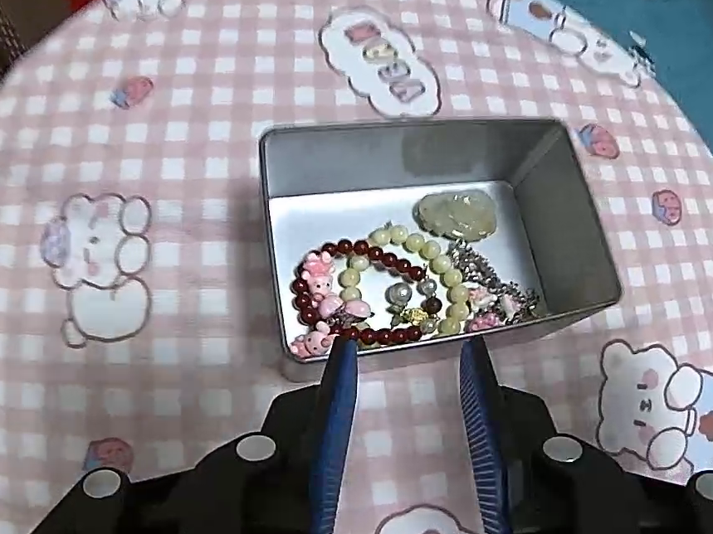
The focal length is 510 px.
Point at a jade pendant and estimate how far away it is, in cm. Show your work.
Location: (456, 216)
Endpoints: (417, 221), (497, 214)
Size in the image = √((497 - 417)² + (221 - 214)²) = 80 px
Actual size ≈ 4.5 cm
Distance = focal length × actual size / size in the image = 510 × 4.5 / 80 = 28.7 cm
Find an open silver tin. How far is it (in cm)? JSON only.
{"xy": [559, 197], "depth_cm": 24.6}
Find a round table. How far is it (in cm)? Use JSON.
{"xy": [75, 123], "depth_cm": 24.4}
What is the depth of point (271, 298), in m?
0.237
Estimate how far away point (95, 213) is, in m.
0.229
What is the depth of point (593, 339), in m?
0.269
